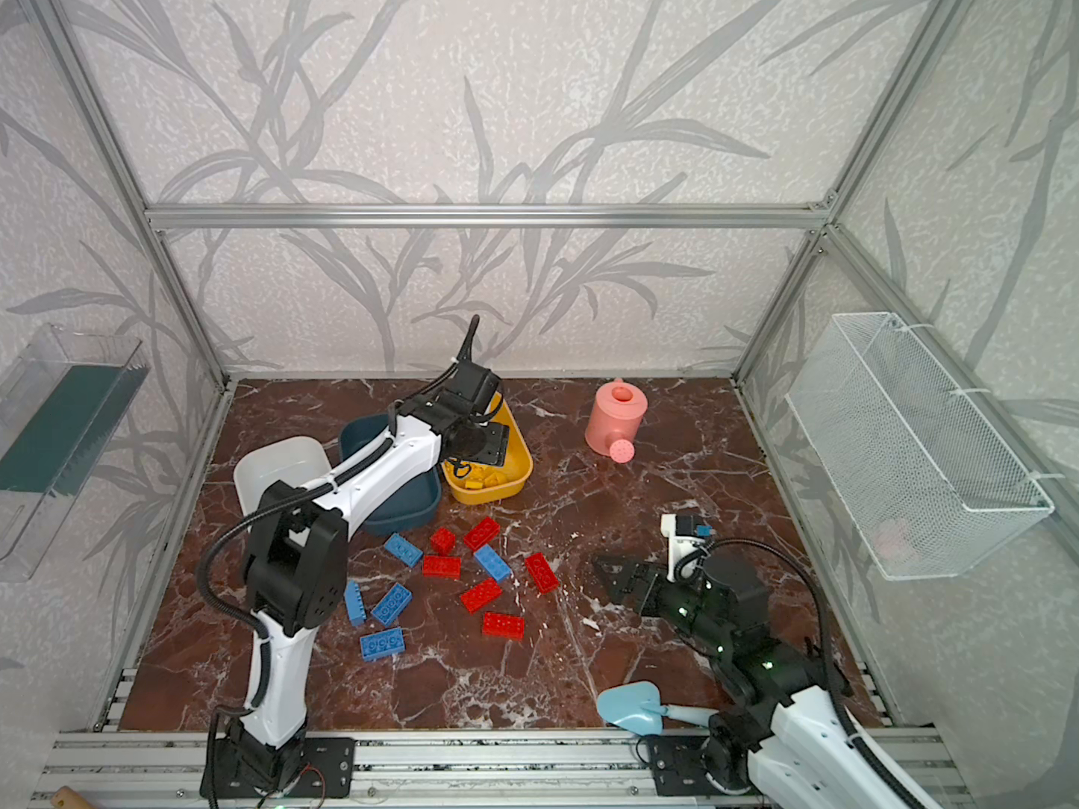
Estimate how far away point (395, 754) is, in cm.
77.4
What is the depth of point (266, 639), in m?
0.567
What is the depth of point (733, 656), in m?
0.627
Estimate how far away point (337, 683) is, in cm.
82.3
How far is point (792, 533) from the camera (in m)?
0.988
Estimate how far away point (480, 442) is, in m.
0.803
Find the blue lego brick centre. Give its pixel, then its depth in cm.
(497, 566), 92.6 cm
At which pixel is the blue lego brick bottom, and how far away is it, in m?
(374, 646), 0.842 m
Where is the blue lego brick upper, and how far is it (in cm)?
(406, 550), 95.9 cm
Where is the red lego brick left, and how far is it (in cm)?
(445, 566), 92.2 cm
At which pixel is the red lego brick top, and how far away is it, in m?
(476, 539), 0.952 m
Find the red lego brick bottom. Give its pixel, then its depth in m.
(506, 626), 0.859 m
